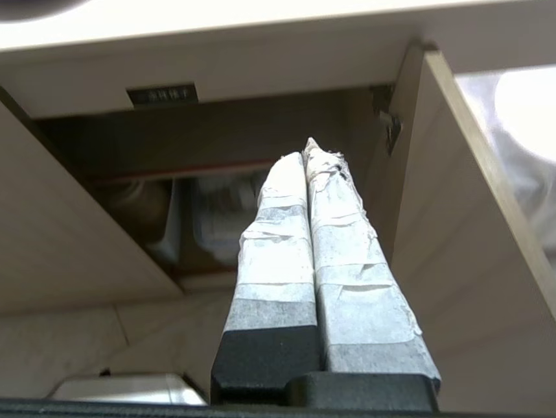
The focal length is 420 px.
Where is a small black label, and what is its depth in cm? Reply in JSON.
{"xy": [167, 95], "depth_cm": 42.1}
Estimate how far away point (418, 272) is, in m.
0.48
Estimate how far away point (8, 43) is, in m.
0.33
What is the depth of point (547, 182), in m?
0.75
